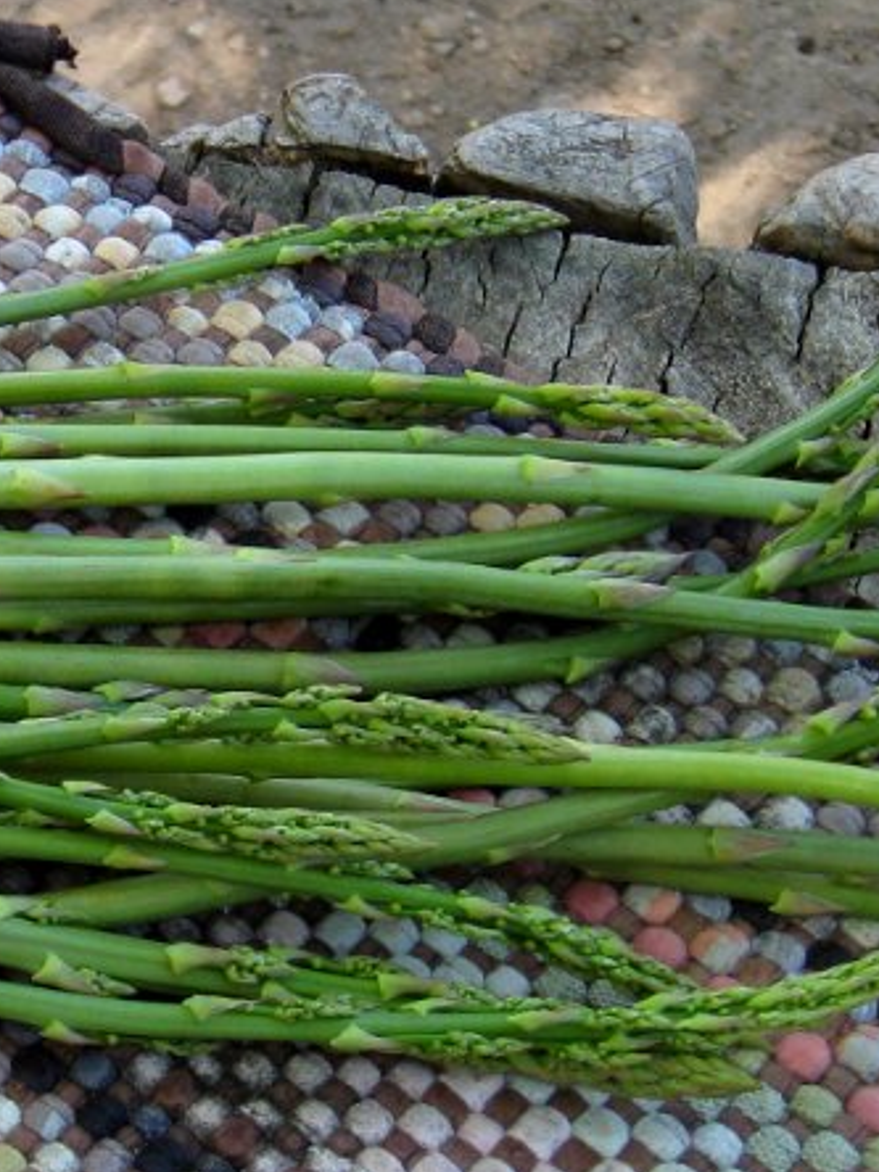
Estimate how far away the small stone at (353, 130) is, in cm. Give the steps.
Edges: (271, 114), (431, 153)
Actual span ≈ 3.0 cm
Apparent span = √((431 - 271)² + (153 - 114)²) = 165 px
Focal length ≈ 3730 px
Distance from the camera = focal length · actual span / apparent span = 3730 · 3.0 / 165 = 67.8 cm
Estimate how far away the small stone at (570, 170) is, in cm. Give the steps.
Edges: (449, 157), (699, 187)
Actual span ≈ 4.6 cm
Apparent span = √((699 - 449)² + (187 - 157)²) = 252 px
Distance from the camera = focal length · actual span / apparent span = 3730 · 4.6 / 252 = 68.1 cm
